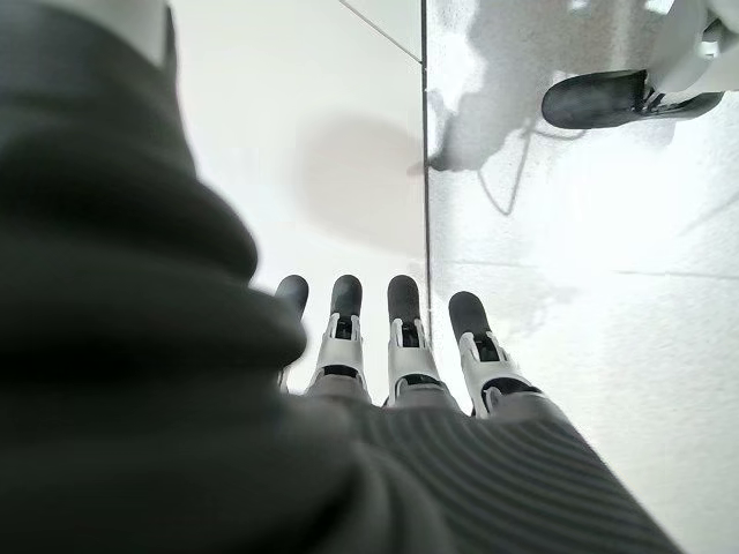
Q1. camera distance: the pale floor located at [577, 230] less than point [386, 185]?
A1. No.

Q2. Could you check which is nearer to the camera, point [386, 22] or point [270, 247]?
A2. Point [270, 247].

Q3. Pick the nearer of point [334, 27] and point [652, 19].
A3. Point [334, 27].

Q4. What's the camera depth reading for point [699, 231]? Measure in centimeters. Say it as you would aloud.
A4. Forty-one centimetres.

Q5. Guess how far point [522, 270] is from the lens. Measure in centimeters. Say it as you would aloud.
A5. Fifty-one centimetres.

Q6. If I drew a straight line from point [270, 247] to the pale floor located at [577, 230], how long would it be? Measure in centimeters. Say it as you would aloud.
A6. Forty-four centimetres.

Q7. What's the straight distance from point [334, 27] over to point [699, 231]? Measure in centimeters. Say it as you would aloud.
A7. Forty-nine centimetres.

